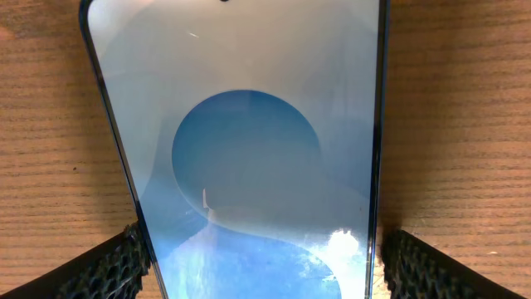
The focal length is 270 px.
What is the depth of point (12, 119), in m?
0.085
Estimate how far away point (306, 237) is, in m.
0.091
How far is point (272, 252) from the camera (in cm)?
9.4
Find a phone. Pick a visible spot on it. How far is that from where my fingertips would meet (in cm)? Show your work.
Where the fingertips would meet: pixel (264, 245), depth: about 9.5 cm
Phone: pixel (241, 80), depth: about 7.4 cm
Forward = object depth - fingertip depth = 7.4 - 9.5 = -2.1 cm
Right of the fingertips: about -0.6 cm
Down from the fingertips: about -5.3 cm
Distance = sqrt(forward^2 + right^2 + down^2) = sqrt((-2.1)^2 + (-0.6)^2 + (-5.3)^2) = 5.7 cm
